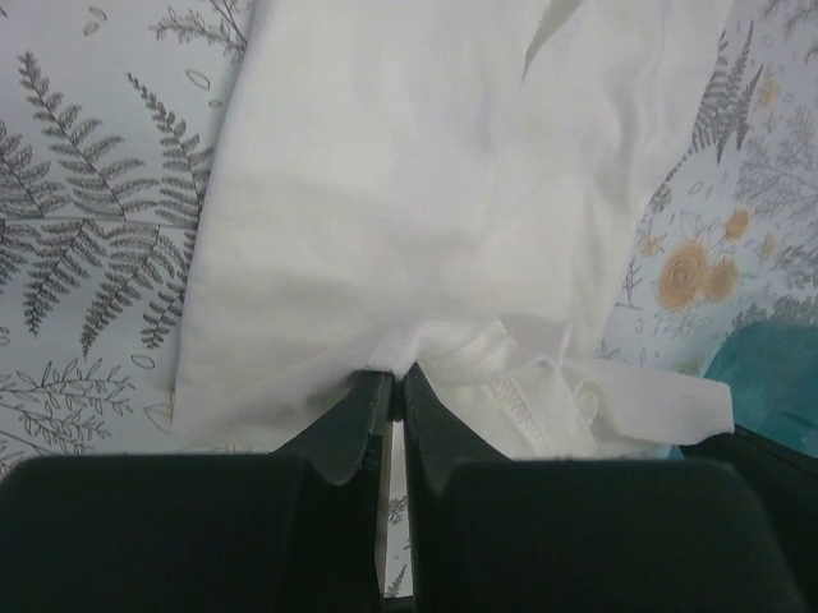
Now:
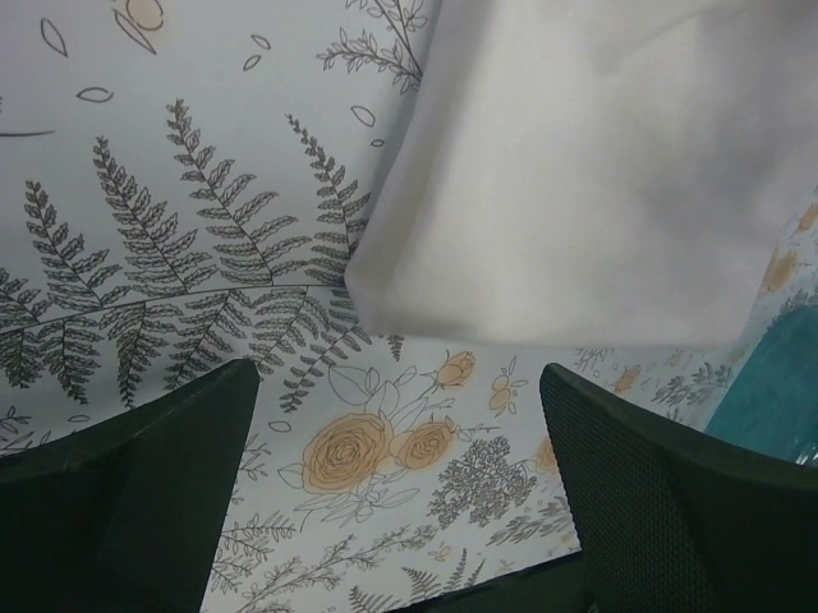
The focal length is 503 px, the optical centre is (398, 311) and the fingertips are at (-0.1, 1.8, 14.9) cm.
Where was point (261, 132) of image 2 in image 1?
[104, 85]
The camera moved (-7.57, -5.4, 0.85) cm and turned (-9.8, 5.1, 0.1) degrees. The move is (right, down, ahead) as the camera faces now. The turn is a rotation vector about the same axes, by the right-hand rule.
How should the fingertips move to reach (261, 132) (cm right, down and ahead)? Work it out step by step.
Match in image 1: (104, 85)
Lens distortion: small
With the camera's turn undone = (104, 85) rotated by (9.8, -5.1, -0.1) degrees = (4, -47)
Parallax in x = 4 − 261 = -257 px
Pixels from centre = 4 − 398 = -394 px
Depth = (focal length × move right − pixels from centre × move ahead) / parallax = (503 × (-7.57) − (-394) × 0.85) / (-257) = (-3807.71 − (-334.9)) / (-257) = -3472.81 / (-257) = 13.5 cm
Right of the camera = (x − centre x) × depth / focal length = (261 − 398) × 13.5 / 503 = -3.7 cm
Down from the camera = (y − centre y) × depth / focal length = (132 − 311) × 13.5 / 503 = -4.8 cm
Offset = (right, down, depth) − fingertips = (-3.7, -4.8, 13.5) − (-0.1, 1.8, 14.9) = (-3.6, -6.6, -1.4) cm
Between the fingers? no
